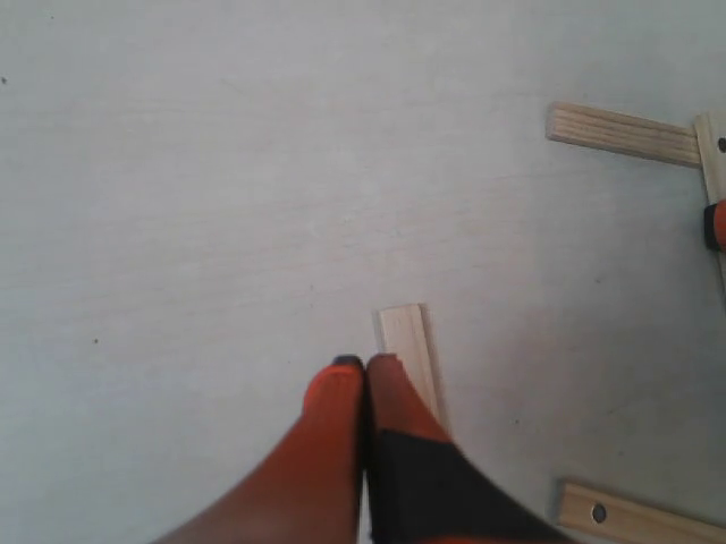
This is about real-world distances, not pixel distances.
- What is the distance between the spot at (101, 452) and the spot at (230, 278), measured point to point?
- 3.2 inches
- What is the distance between the spot at (47, 187) and the spot at (608, 501), measured point to point?
- 10.7 inches
- What is the distance between the spot at (216, 214) and the spot at (682, 269), measured point to point?
- 9.4 inches
- What's the z-distance of the spot at (682, 269) from the camera?
- 11.6 inches
- What's the camera's distance to the spot at (101, 452)?
- 8.4 inches
- Depth to the spot at (216, 214), please.
- 9.5 inches
- Say the depth of the spot at (239, 82).
- 10.1 inches
- Find the depth of the spot at (608, 501).
- 9.7 inches
